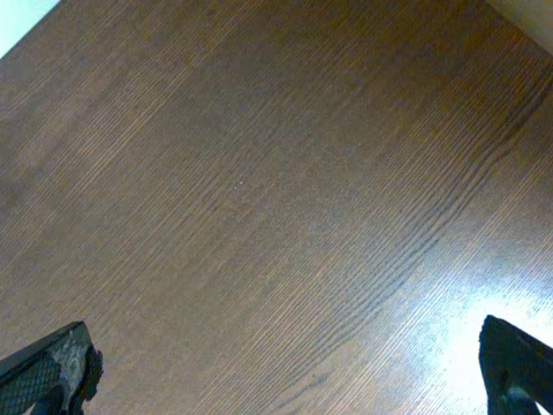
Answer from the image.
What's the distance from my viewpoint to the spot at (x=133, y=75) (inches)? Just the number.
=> 13.8
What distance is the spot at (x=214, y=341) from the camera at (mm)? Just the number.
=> 325
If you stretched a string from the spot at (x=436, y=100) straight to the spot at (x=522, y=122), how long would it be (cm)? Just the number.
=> 8.5
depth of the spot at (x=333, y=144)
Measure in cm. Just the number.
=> 34.9
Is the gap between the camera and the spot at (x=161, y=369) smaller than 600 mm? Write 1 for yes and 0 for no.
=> 1
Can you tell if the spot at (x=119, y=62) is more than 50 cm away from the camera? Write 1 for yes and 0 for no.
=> 0
